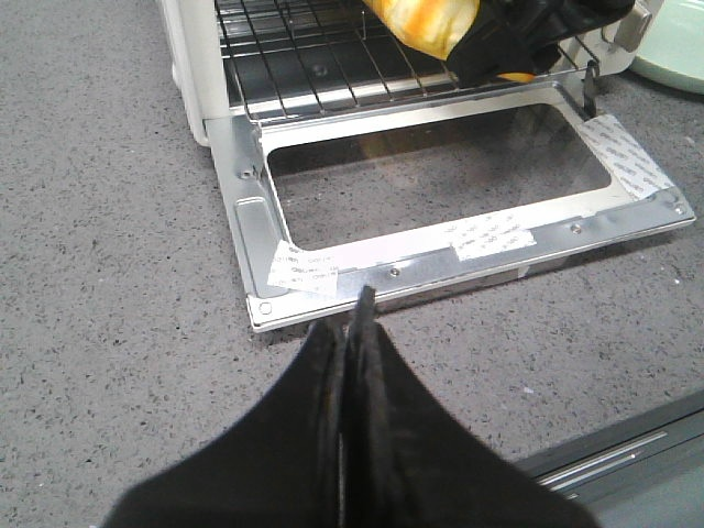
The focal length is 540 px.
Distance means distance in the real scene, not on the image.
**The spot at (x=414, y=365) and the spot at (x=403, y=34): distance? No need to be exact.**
Best guess: 21 cm.

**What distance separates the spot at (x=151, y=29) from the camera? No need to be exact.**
The spot at (x=151, y=29) sits about 50 cm away.

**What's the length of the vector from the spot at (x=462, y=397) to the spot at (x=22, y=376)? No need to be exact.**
Close to 24 cm.

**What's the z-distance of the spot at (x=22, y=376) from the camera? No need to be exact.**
Close to 29 cm.

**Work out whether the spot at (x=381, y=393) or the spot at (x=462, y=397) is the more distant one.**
The spot at (x=462, y=397), I'd say.

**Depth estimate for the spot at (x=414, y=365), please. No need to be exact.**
Approximately 31 cm.

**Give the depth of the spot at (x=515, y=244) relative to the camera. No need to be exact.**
About 32 cm.

